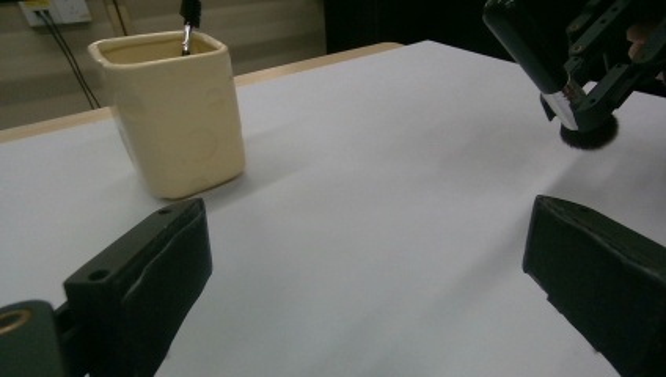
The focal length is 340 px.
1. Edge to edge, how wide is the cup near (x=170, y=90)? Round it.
8 cm.
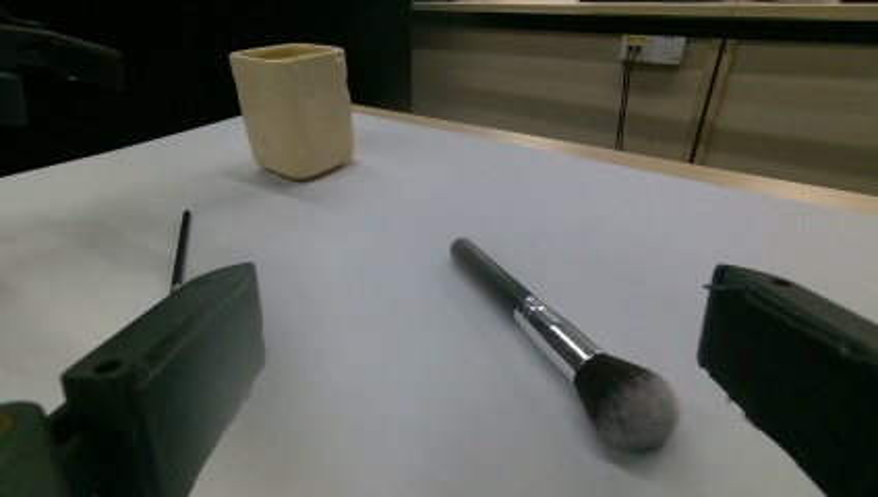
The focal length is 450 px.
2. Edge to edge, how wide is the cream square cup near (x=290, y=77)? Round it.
10 cm.
